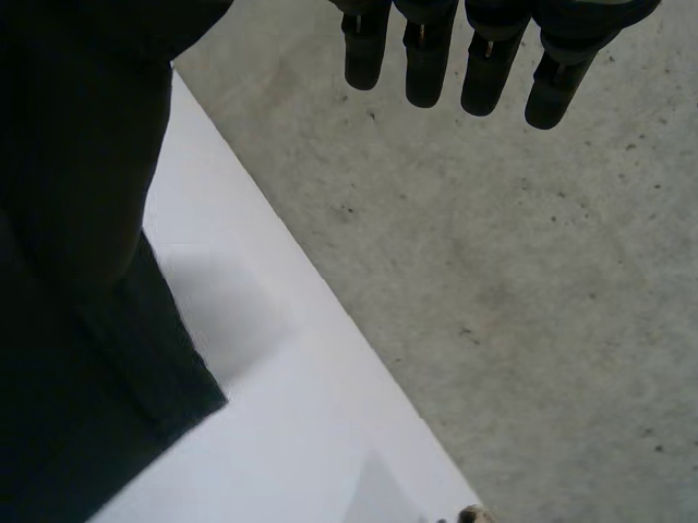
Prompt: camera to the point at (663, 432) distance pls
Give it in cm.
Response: about 48.3 cm

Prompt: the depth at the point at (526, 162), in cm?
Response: about 48.3 cm

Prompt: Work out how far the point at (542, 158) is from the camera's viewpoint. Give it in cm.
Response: about 47.9 cm

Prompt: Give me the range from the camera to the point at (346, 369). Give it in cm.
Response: about 41.8 cm

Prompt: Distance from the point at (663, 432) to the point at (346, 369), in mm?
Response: about 377 mm

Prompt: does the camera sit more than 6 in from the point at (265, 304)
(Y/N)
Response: Y

